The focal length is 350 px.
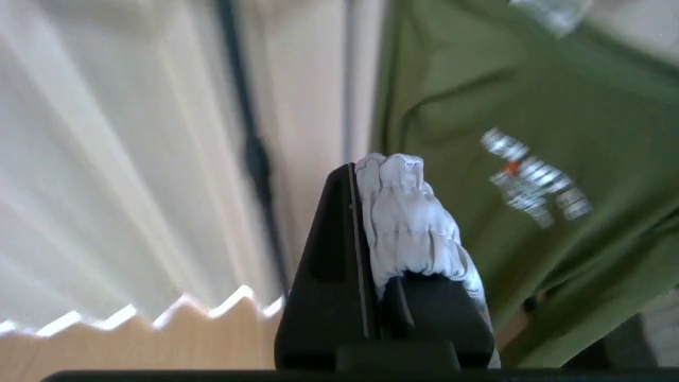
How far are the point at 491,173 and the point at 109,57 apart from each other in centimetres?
54.4

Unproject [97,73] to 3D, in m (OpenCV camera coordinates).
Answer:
(-0.337, -0.166, 0.488)

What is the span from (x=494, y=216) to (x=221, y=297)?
0.910 metres

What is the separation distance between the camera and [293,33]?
51.9 cm

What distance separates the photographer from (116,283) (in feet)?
2.980

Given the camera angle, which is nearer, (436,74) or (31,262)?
(436,74)

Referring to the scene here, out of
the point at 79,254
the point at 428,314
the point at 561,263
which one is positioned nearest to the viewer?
the point at 428,314

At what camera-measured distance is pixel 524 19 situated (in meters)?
0.332

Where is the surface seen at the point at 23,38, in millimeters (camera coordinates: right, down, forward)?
(-400, -196, 445)

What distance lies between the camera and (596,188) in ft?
1.070

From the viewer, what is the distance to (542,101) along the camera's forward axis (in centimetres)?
34.5

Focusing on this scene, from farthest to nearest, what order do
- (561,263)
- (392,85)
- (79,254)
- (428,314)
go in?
(79,254) → (392,85) → (561,263) → (428,314)

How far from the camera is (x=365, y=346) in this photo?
65mm

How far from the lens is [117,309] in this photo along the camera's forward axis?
106.0 cm

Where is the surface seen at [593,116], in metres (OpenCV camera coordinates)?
(0.231, -0.067, 0.308)

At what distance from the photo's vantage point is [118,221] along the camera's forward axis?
0.796 metres

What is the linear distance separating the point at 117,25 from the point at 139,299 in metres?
0.812

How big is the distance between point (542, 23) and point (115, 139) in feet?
2.005

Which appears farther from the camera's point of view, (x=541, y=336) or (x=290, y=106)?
(x=290, y=106)

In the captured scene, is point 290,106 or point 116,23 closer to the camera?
point 116,23

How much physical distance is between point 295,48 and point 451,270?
1.705 ft

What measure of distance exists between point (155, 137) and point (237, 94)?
14.09 inches

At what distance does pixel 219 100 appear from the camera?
0.542 meters
